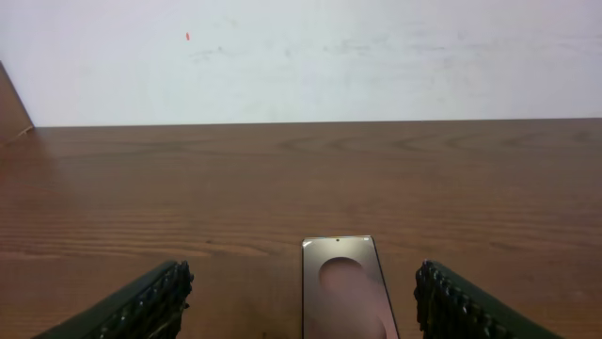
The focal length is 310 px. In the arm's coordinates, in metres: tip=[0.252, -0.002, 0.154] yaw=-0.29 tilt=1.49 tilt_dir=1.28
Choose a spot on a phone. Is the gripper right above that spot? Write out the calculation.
Phone: at (348, 312)
Where the gripper would land: below the picture
Offset right in the picture ≈ 0.039 m
Offset up in the picture ≈ 0.103 m
Picture right, in the arm's axes = (cos(yaw), sin(yaw)) = (cos(-0.29), sin(-0.29)) = (0.958, -0.286)
Picture up, in the arm's axes = (-sin(yaw), cos(yaw)) = (0.286, 0.958)
Move = offset right × picture right + offset up × picture up = 0.039 × (0.958, -0.286) + 0.103 × (0.286, 0.958) = (0.067, 0.088) m
Goal = tip + move = (0.252, -0.002) + (0.067, 0.088) = (0.319, 0.086) m
Distance to move = √(0.067² + 0.088²) = 0.111 m
Lined up (within 0.02 m)? 0.111 ≥ 0.02, so no
